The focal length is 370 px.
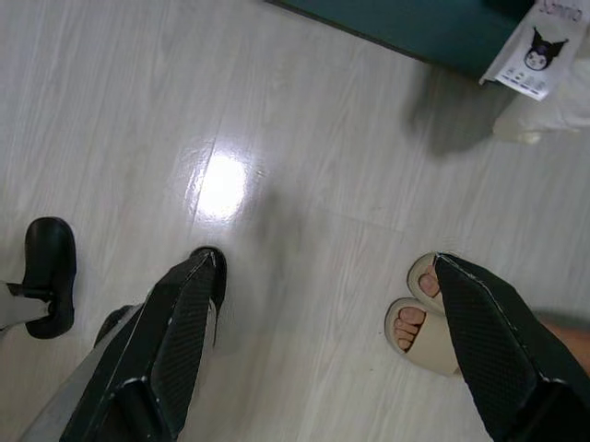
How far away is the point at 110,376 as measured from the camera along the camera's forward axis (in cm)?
6.7

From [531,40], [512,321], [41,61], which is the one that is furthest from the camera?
[41,61]

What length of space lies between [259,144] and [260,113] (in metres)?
0.05

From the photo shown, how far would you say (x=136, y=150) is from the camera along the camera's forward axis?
593 millimetres

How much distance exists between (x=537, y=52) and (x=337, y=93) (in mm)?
341

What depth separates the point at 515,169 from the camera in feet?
2.30

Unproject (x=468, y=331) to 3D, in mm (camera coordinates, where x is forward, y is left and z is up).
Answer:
(90, -43, -28)

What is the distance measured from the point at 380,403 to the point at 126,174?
0.60 metres

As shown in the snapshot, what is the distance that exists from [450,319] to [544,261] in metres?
0.77

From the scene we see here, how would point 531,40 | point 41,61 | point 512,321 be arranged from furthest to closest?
point 41,61 → point 531,40 → point 512,321

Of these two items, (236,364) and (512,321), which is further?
(236,364)

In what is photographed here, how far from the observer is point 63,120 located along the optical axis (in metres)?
0.57

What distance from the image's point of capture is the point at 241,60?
0.60 metres

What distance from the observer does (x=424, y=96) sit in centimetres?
65.3

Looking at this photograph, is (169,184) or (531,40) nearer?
(531,40)

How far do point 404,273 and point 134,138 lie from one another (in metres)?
0.51

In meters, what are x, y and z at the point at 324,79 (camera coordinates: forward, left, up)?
(0.625, -0.052, 0.230)

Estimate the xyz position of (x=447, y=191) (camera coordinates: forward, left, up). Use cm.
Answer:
(67.9, -28.0, 4.5)

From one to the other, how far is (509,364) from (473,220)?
68.5cm

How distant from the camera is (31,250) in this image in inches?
21.82

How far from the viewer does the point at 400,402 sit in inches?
26.97

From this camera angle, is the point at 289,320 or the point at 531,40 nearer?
the point at 531,40

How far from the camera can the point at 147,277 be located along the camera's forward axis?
0.61 m
